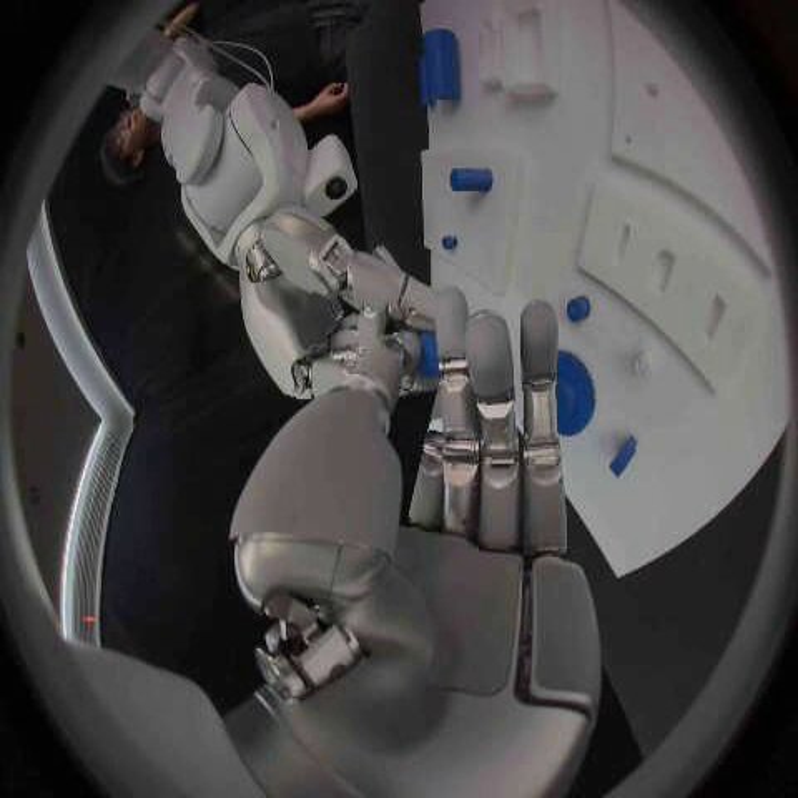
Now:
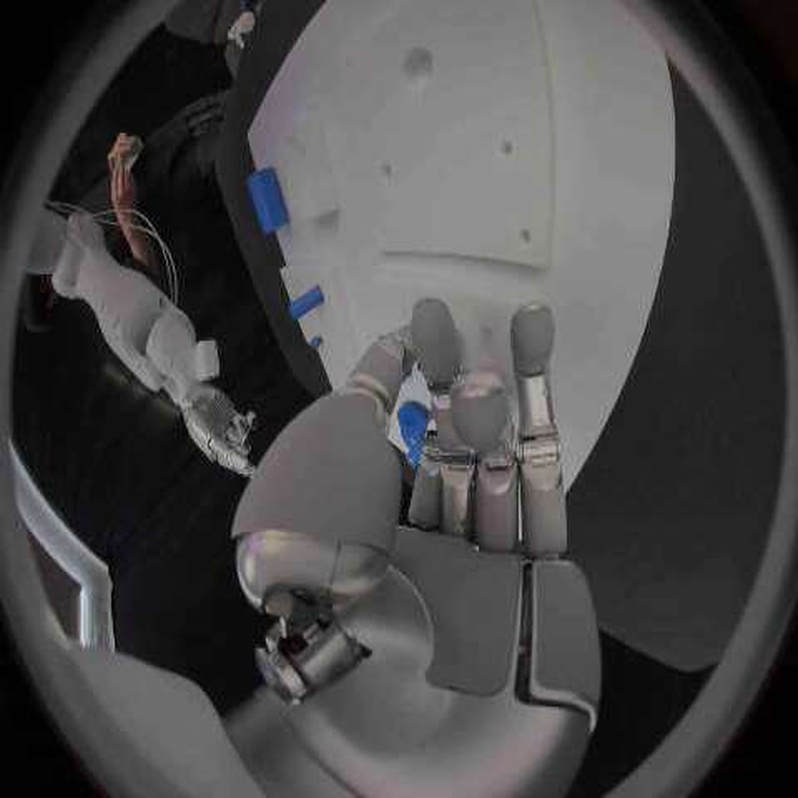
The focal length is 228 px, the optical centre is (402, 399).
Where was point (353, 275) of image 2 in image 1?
[548, 171]
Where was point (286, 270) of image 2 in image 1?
[429, 152]
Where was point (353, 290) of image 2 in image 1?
[540, 188]
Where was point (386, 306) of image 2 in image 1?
[587, 221]
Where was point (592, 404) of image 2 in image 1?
out of view
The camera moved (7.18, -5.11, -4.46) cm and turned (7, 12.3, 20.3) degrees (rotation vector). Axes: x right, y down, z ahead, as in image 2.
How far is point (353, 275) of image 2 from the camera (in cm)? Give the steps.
In image 1: (548, 171)
Lens distortion: too large to triangulate
Depth by eye ≈ 18.8 cm
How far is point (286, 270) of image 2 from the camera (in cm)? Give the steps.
In image 1: (429, 152)
Lens distortion: too large to triangulate
Depth by eye ≈ 26.4 cm
